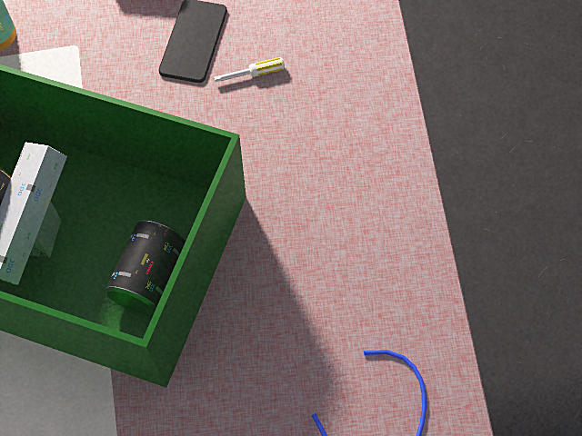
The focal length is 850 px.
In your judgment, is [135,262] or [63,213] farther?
[63,213]

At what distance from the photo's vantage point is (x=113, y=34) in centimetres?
137.2

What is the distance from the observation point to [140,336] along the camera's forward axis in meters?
1.14

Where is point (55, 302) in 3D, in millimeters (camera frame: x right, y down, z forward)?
(-322, 115, 1161)

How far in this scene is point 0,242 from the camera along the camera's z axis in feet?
3.60

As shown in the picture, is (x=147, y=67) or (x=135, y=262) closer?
(x=135, y=262)

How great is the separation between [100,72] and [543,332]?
1289 mm

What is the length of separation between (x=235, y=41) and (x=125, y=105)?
1.050ft

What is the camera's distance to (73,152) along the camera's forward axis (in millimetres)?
1268

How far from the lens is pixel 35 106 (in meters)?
1.19

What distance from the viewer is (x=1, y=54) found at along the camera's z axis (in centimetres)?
135.4

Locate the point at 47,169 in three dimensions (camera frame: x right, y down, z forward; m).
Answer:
(-0.322, -0.064, 1.120)

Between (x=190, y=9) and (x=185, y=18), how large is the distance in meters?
0.02

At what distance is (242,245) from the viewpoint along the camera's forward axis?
120.2cm

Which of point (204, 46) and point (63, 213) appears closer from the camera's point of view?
point (63, 213)

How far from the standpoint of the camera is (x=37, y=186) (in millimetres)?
1111

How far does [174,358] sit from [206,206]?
0.697 feet
